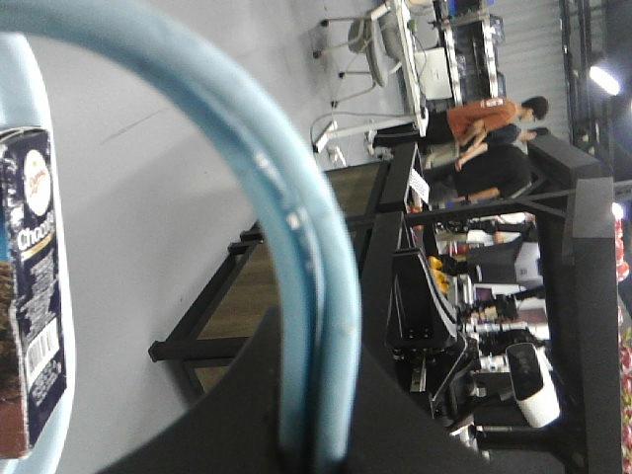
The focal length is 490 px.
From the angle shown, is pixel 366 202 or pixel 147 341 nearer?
pixel 147 341

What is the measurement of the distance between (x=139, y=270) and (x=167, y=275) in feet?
0.443

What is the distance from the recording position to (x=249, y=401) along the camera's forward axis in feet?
0.246

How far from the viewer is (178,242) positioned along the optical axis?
1.688 metres

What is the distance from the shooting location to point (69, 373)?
24.5 centimetres

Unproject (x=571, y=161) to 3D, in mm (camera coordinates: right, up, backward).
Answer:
(931, 188, -1710)

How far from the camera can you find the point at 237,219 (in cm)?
210.7

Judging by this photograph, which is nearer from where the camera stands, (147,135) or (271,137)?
(271,137)

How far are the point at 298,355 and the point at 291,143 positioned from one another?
0.037 meters

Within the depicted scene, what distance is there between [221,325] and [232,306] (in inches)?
3.61

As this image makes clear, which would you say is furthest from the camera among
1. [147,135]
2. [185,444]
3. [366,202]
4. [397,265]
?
[366,202]

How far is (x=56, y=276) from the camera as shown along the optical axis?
219mm

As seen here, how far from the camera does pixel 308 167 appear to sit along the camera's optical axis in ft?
0.251

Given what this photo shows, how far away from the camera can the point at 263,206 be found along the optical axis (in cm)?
7.5

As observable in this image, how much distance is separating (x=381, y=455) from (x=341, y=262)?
0.091ft

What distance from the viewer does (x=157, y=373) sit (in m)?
1.493

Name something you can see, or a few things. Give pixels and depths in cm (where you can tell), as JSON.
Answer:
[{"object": "carton", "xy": [35, 295], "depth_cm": 20.5}, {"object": "handle", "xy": [295, 247], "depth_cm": 7.6}, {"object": "seated person", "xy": [483, 122]}]

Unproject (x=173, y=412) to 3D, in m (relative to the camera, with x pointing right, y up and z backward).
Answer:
(-0.409, -0.617, -1.532)
